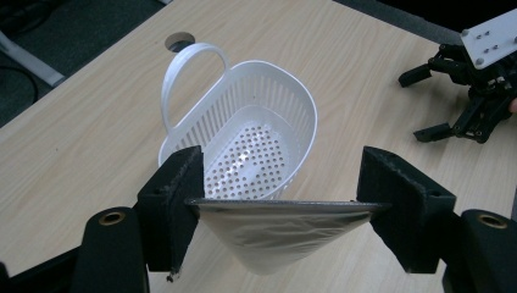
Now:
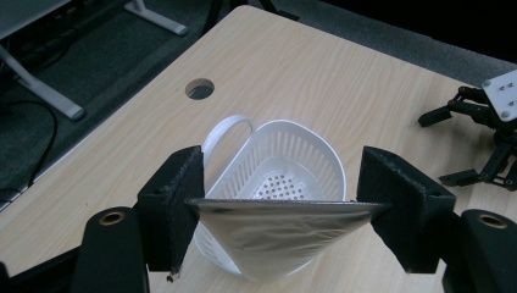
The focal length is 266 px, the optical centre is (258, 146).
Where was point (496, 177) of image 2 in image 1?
[468, 130]
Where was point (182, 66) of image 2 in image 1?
[163, 19]
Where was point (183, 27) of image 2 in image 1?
out of view
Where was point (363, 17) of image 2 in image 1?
out of view
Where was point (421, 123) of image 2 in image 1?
[401, 83]
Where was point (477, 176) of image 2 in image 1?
[450, 130]
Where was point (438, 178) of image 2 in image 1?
[413, 134]
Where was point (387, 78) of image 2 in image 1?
[371, 40]
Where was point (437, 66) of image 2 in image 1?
hidden
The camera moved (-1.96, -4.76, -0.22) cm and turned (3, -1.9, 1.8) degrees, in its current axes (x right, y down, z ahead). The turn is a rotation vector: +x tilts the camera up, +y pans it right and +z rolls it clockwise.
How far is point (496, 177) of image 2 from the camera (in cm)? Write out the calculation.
Same point in image 1: (468, 130)
Lens distortion: small
Corrected for the turn = (468, 130) rotated by (-3, 1.9, -1.8) degrees = (482, 137)
Shift in y = 137 − 177 = -40 px
Pixels from centre = 137 − 146 = -9 px
Depth = (focal length × move down − pixels from centre × move ahead) / shift = (266 × (-4.76) − (-9) × (-0.22)) / (-40) = (-1266.16 − 1.98) / (-40) = -1268.14 / (-40) = 31.7 cm
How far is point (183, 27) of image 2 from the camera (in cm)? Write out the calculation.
Same point in image 1: out of view, so can't triangulate
Estimated depth ≈ 153.0 cm
